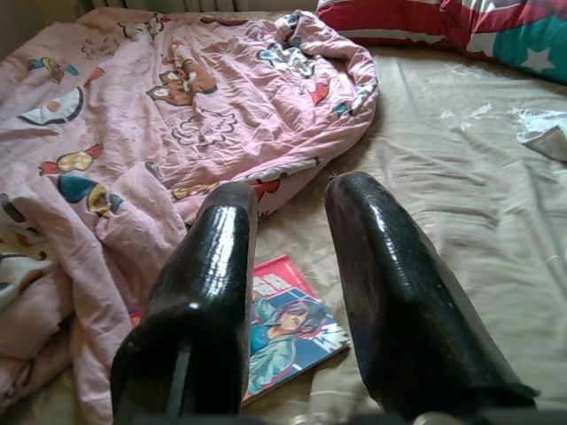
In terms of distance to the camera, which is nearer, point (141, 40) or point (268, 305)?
point (268, 305)

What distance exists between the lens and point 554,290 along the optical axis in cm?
41.7

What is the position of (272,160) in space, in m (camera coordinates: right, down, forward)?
(-0.016, -0.072, 0.548)

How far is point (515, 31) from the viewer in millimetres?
779

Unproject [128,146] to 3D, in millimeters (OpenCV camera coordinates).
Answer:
(-285, -114, 660)

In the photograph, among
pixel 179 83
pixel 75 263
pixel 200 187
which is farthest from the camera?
pixel 179 83

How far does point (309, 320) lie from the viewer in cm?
39.8

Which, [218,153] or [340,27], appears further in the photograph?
[340,27]

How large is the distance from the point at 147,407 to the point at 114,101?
82.6 centimetres

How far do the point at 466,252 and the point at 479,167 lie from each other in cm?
20.6

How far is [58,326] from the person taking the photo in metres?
0.370

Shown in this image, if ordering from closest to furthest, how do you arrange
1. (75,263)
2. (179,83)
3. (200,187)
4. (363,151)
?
(75,263), (200,187), (363,151), (179,83)

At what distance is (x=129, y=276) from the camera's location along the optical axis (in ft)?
1.339

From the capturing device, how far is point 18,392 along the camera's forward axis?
347 millimetres

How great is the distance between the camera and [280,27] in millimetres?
1002

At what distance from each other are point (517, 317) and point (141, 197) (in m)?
0.462

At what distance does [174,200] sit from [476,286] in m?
0.409

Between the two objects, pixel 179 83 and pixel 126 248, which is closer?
pixel 126 248

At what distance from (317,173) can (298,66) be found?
0.419 meters

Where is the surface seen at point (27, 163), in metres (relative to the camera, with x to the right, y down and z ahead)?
(-0.457, -0.080, 0.638)

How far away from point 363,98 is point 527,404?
68.1 cm

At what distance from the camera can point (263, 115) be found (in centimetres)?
73.0

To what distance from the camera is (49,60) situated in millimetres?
901
